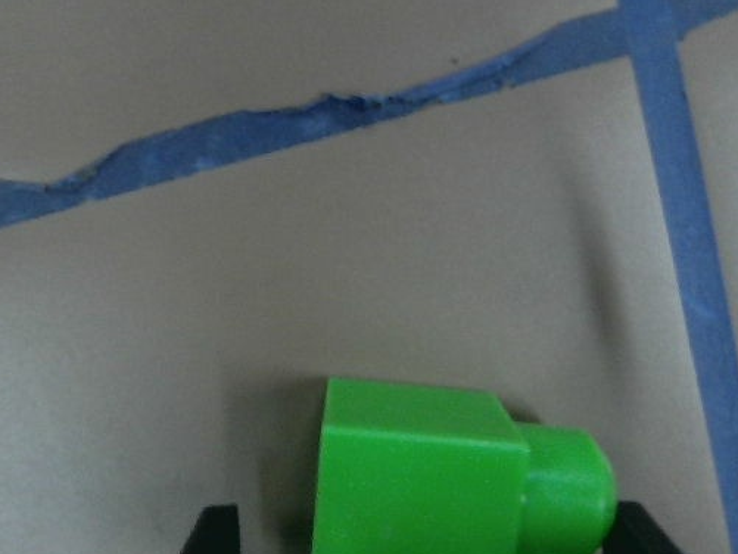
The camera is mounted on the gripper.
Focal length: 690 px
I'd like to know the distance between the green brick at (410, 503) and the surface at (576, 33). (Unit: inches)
Just about 4.0 in.
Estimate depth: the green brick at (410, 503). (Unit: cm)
The camera is 12.4 cm from the green brick at (410, 503).
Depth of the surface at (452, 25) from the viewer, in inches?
Approximately 5.6 in.
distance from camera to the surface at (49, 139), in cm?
Depth: 14.5 cm.
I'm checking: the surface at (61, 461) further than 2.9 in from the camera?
Yes.
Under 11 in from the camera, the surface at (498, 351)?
Yes.
